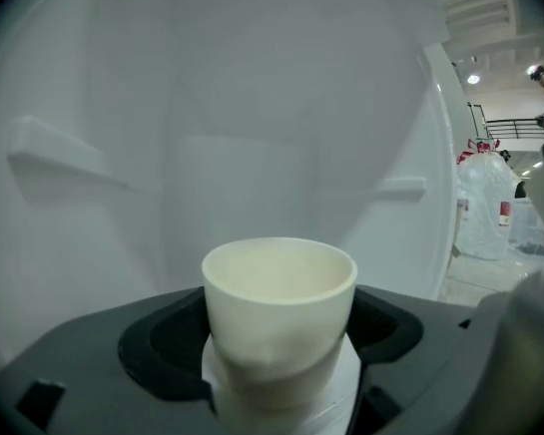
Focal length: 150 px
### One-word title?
Cup

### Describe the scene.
A cream cup is held in a dark gripper in front of a smooth, pale enclosure with small ledges on its walls. To the right, a bright indoor space is visible, with a large translucent plastic bag with red at its top, a clear bin and ceiling lights. A dark railing can be seen in the distance.

### What is the distance between the point at (257, 105) and the cream round cup at (278, 283), measured point to point?
20.5 centimetres

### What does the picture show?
A dark gripper holds a cream cup in front of a pale, smooth-walled enclosure, with a bright room visible to the right.

### I want to know how far the point at (263, 211) is from the camera.
19.3 centimetres

### Give me the depth of the point at (257, 105).
16.3 centimetres

### Is the point at (260, 211) further back in the scene than the point at (296, 243)?
Yep

